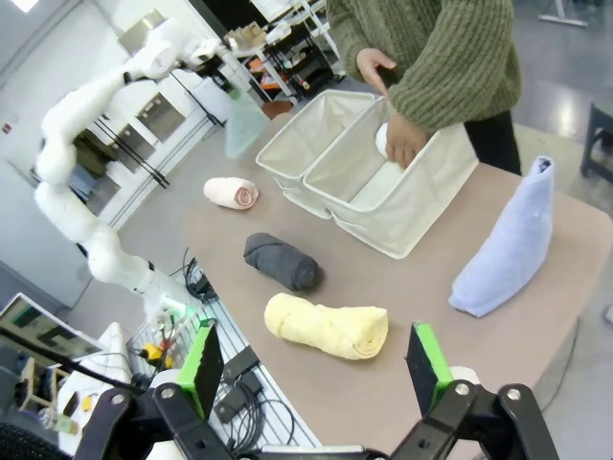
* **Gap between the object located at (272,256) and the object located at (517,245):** 25.9 centimeters
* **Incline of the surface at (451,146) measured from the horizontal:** 89°
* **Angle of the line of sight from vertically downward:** 50°
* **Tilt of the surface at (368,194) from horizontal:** 1°
